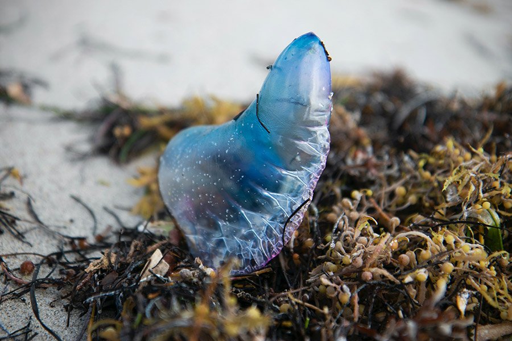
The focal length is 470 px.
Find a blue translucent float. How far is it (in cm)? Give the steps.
Position in the image: (254, 164)
Edge pixels: (197, 256), (323, 48)
Size in the image = √((323 - 197)² + (256 - 48)²) = 243 px
Physical size ≈ 10.0 cm
Distance = focal length × physical size / size in the image = 470 × 10.0 / 243 = 19.3 cm
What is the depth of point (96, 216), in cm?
25.0
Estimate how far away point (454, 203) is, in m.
0.207
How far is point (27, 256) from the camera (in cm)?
21.5
